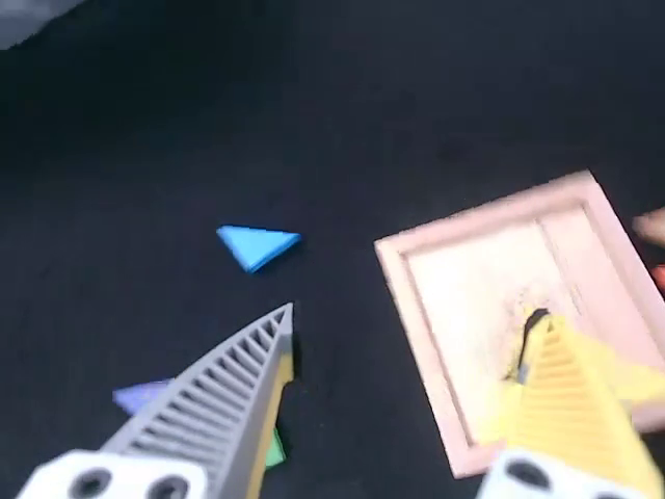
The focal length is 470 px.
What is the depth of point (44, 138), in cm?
34.4
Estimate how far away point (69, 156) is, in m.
0.334
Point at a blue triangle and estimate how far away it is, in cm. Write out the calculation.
Position in the image: (257, 244)
Endpoints: (254, 272), (259, 229)
Size in the image = sqrt((259 - 254)**2 + (272 - 229)**2) = 43 px
Actual size ~ 2.6 cm
Distance from the camera = focal length * actual size / size in the image = 470 * 2.6 / 43 = 28.4 cm
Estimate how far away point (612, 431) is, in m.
0.084
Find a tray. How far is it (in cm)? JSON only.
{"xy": [415, 312], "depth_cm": 24.6}
